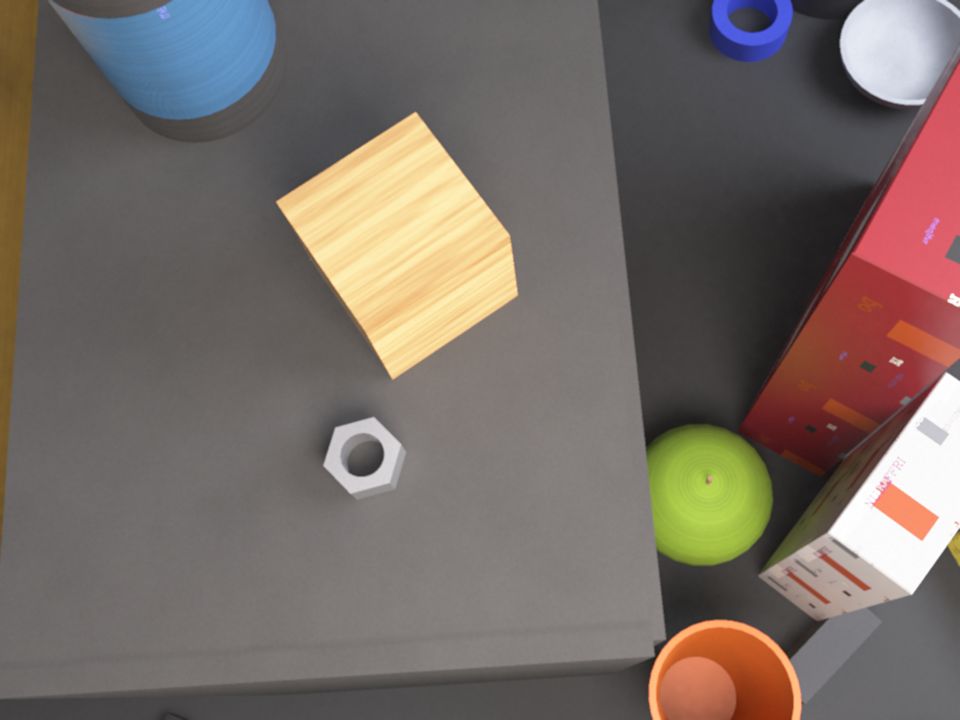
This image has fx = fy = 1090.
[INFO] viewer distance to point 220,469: 314 millimeters
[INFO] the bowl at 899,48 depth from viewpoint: 694 millimeters
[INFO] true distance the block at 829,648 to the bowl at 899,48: 380 millimeters
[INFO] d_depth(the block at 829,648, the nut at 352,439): 263 millimeters
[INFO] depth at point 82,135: 350 millimeters
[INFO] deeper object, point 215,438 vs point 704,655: point 704,655
